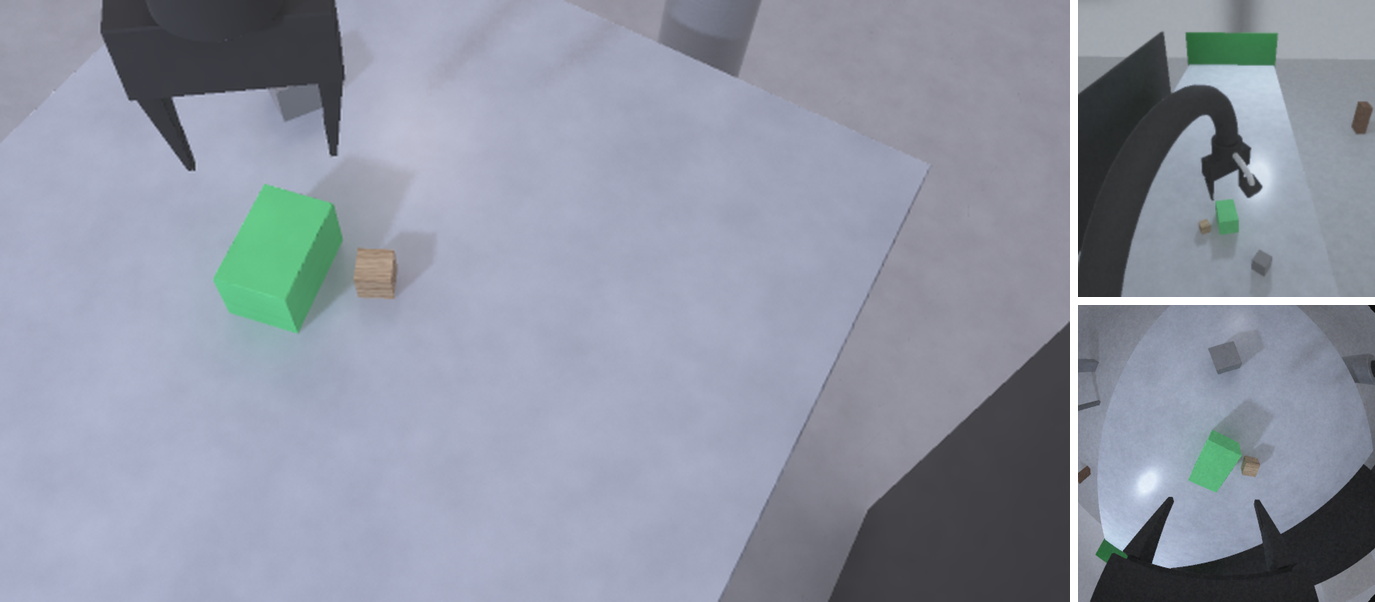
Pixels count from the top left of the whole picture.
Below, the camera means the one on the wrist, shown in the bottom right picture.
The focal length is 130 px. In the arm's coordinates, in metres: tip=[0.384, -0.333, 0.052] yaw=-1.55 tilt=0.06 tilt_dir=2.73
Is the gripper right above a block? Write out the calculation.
Block: at (1215, 461)
Spot straight below the gripper: (1217, 463)
Error right in the picture ≈ -0.004 m
Error up in the picture ≈ 0.003 m
Picture right, in the arm's axes = (cos(yaw), sin(yaw)) = (cos(-1.55), sin(-1.55)) = (0.021, -1.000)
Picture up, in the arm's axes = (-sin(yaw), cos(yaw)) = (1.000, 0.021)
Move = error right × picture right + error up × picture up = -0.004 × (0.021, -1.000) + 0.003 × (1.000, 0.021) = (0.003, 0.004) m
New position = tip + move = (0.384, -0.333) + (0.003, 0.004) = (0.387, -0.329) m
Distance to move = √(0.003² + 0.004²) = 0.005 m
Lined up (within 0.02 m)? 0.005 < 0.02, so yes
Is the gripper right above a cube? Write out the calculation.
Cube: at (1225, 358)
Spot straight below the gripper: (1217, 463)
Error right in the picture ≈ 0.009 m
Error up in the picture ≈ 0.157 m
Picture right, in the arm's axes = (cos(yaw), sin(yaw)) = (cos(-1.55), sin(-1.55)) = (0.021, -1.000)
Picture up, in the arm's axes = (-sin(yaw), cos(yaw)) = (1.000, 0.021)
Move = error right × picture right + error up × picture up = 0.009 × (0.021, -1.000) + 0.157 × (1.000, 0.021) = (0.157, -0.006) m
New position = tip + move = (0.384, -0.333) + (0.157, -0.006) = (0.541, -0.339) m
Distance to move = √(0.157² + (-0.006)²) = 0.157 m
Lined up (within 0.02 m)? 0.157 ≥ 0.02, so no
